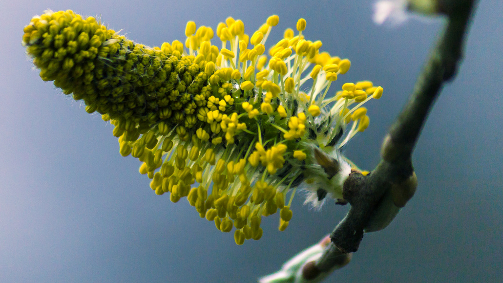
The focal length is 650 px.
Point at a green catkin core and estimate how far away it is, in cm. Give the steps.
Location: (212, 112)
Edges: (25, 45), (364, 172)
Apparent span = sqrt((364 - 25)**2 + (172 - 45)**2) = 362 px
Actual span ~ 3.2 cm
Distance from the camera = focal length * actual span / apparent span = 650 * 3.2 / 362 = 5.7 cm
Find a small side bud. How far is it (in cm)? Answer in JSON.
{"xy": [302, 269], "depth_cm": 6.7}
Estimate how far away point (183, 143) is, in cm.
5.8
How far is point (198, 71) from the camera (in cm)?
5.6
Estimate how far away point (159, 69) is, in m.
0.054
